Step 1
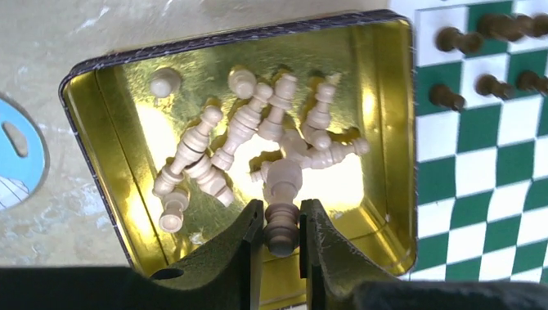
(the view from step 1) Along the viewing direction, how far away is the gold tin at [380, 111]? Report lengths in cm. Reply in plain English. Roughly 23.5 centimeters.
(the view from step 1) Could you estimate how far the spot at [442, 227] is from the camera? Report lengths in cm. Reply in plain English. Estimated at 29.0 centimeters.
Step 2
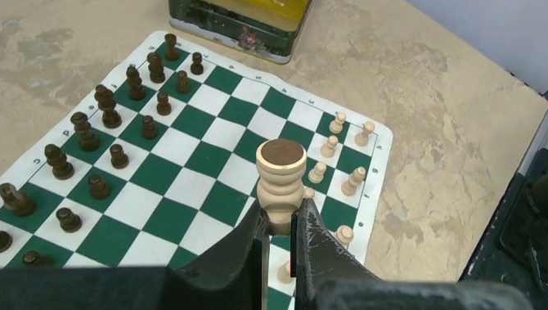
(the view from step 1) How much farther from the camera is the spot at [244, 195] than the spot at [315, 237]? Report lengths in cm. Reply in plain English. Around 15.0 centimeters, I think.
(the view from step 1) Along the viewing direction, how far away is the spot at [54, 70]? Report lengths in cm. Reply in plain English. Maybe 20.7 centimeters.
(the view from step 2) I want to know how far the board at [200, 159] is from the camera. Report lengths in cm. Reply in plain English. About 37.3 centimeters.
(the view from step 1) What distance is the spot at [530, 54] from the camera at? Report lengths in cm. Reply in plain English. Approximately 23.9 centimeters.
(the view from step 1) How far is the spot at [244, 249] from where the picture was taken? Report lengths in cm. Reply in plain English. It's about 9.3 centimeters away.
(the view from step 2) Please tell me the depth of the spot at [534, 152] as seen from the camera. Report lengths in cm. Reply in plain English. Approximately 46.9 centimeters.
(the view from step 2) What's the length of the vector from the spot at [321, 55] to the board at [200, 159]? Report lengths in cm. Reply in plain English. Around 24.2 centimeters, point to point.
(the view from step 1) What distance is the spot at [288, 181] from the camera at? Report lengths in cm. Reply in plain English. The depth is 16.4 centimeters.
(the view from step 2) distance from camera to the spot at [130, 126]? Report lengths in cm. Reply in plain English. Close to 38.0 centimeters.
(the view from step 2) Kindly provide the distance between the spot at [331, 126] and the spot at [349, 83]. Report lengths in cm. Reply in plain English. ~9.3 centimeters
